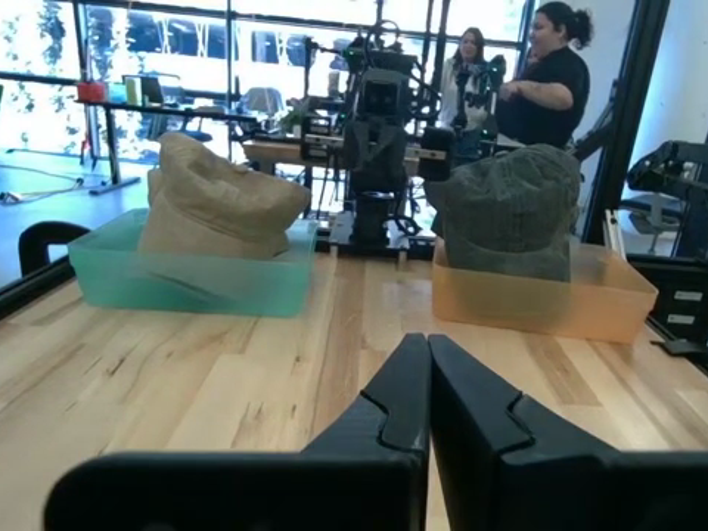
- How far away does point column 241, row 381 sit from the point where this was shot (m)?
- Roughly 0.423 m from the viewpoint.
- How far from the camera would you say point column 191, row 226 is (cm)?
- That's 57.1 cm.
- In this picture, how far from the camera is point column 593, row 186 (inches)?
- 28.4 in, roughly.
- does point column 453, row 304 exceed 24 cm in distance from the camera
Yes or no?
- Yes.
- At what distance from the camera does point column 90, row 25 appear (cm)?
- Roughly 396.3 cm from the viewpoint.
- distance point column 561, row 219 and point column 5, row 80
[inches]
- The distance is about 191.0 in.
